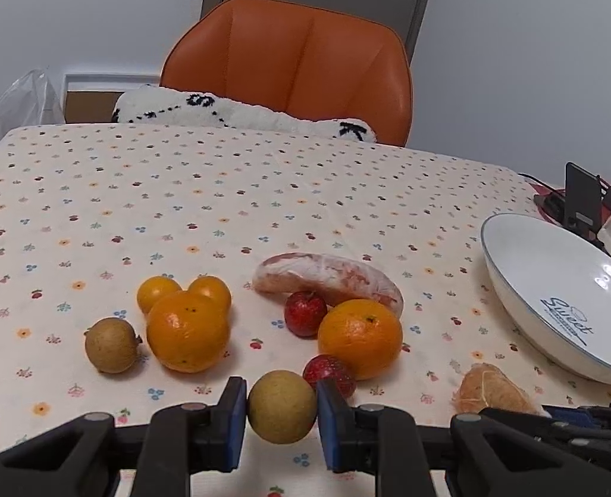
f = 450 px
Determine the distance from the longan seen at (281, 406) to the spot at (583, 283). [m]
0.355 metres.

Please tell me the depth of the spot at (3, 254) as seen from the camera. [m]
0.240 metres.

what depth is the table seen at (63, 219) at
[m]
0.288 metres.

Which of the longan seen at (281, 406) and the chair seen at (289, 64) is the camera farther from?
The chair.

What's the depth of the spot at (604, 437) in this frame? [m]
0.129 metres.

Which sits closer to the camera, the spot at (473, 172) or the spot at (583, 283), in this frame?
The spot at (583, 283).

